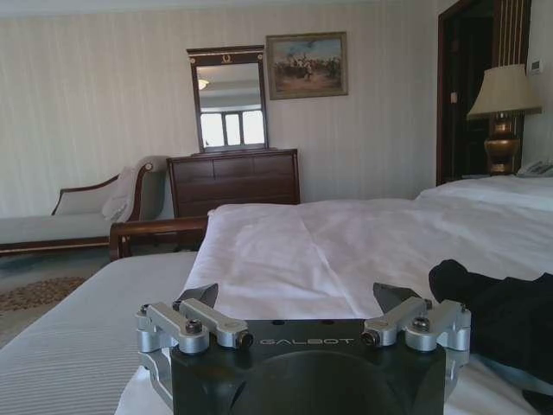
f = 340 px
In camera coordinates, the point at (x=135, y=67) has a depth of 3.21 m.
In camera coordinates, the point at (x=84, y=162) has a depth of 3.31 m.
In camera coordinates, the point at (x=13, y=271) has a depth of 2.85 m.
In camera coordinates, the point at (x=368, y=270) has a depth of 0.68 m.
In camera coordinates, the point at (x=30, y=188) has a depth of 3.30 m.
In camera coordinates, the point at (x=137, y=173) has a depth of 2.69 m.
